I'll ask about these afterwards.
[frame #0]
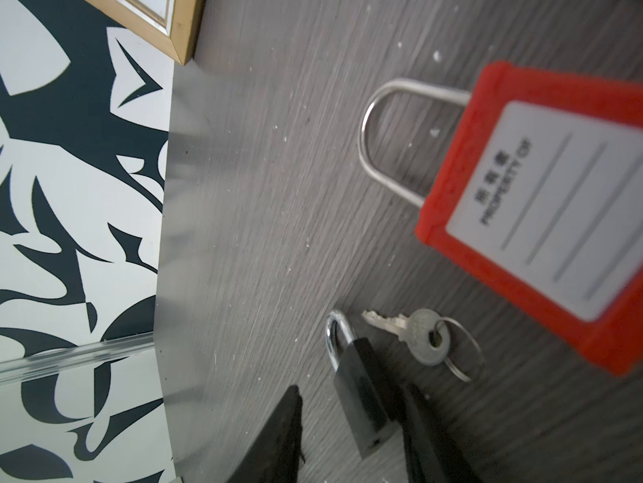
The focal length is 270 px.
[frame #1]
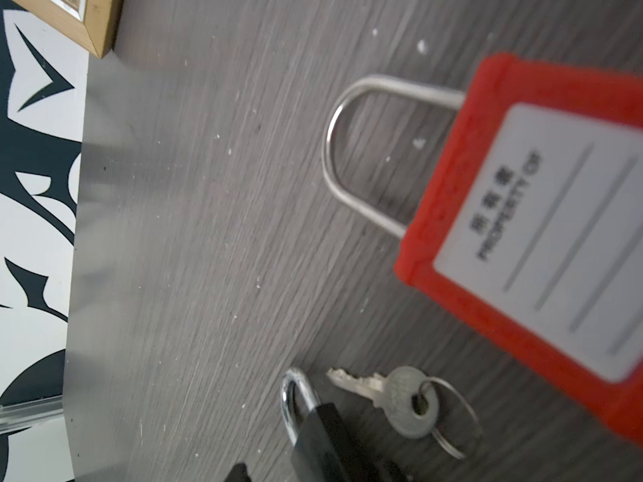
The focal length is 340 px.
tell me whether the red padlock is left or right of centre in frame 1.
right
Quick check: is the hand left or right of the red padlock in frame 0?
left
